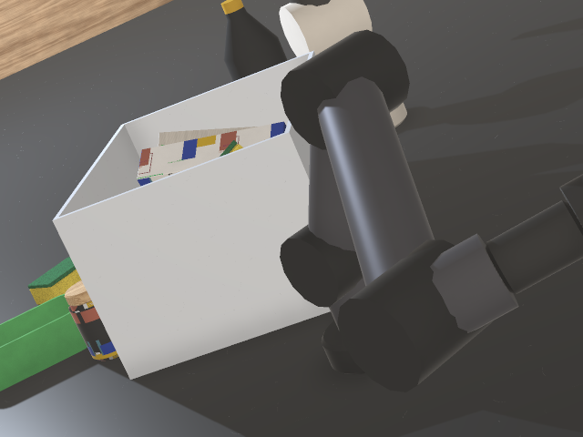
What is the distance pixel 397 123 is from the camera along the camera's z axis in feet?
7.280

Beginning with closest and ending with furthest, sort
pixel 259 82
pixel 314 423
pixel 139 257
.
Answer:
pixel 314 423 → pixel 139 257 → pixel 259 82

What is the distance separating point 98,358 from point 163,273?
207 millimetres

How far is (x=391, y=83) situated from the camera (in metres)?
1.259

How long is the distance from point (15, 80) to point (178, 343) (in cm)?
319.7

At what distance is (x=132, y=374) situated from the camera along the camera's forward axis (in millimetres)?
1653

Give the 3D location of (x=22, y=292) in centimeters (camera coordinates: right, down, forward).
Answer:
(-43.4, 12.0, 220.1)

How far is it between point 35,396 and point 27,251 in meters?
0.731

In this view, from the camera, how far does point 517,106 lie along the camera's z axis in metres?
2.057

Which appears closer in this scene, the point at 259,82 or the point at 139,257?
the point at 139,257

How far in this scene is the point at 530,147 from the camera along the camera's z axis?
185.8 cm

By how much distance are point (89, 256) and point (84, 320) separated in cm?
15.1

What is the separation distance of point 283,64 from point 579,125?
0.417 meters

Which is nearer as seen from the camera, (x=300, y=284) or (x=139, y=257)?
(x=300, y=284)

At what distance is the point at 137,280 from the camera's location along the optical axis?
161.0cm

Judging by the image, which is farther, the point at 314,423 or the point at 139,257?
the point at 139,257

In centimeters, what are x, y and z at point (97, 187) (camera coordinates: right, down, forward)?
(-25.0, -4.1, 176.2)

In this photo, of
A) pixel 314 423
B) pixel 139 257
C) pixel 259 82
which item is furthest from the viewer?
pixel 259 82

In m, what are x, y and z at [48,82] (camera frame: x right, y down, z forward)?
(-0.766, -0.430, 4.305)

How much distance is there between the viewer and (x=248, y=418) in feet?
4.662

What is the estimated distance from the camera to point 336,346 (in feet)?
4.631

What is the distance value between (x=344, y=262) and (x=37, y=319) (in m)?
0.677

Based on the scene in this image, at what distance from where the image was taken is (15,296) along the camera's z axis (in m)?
2.198
